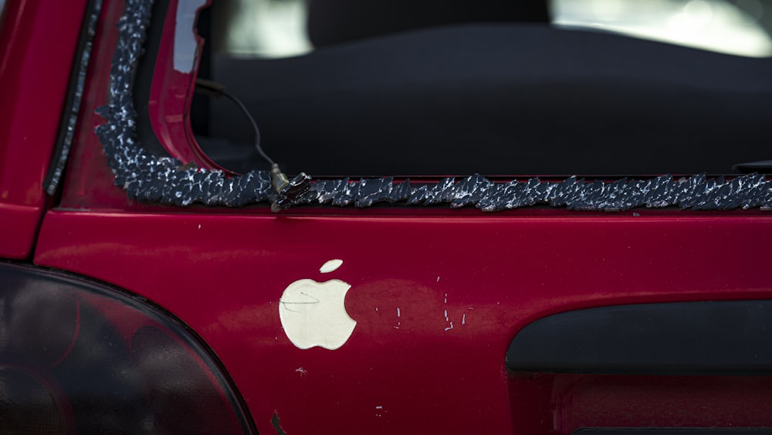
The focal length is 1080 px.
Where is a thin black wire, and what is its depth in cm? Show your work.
Location: (252, 123)
Edges: (224, 90), (272, 165)
Size in pixels = sqrt((272 - 224)^2 + (165 - 90)^2) = 89 px
Actual size ≈ 8.3 cm
Depth = focal length * actual size / size in pixels = 1080 * 8.3 / 89 = 100.7 cm
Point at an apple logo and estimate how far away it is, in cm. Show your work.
Location: (316, 311)
Edges: (311, 347), (325, 263)
Size in pixels = sqrt((325 - 311)^2 + (347 - 263)^2) = 85 px
Actual size ≈ 6.2 cm
Depth = focal length * actual size / size in pixels = 1080 * 6.2 / 85 = 78.8 cm
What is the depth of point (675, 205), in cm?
78.1
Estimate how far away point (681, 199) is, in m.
0.781
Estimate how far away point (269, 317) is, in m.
0.783
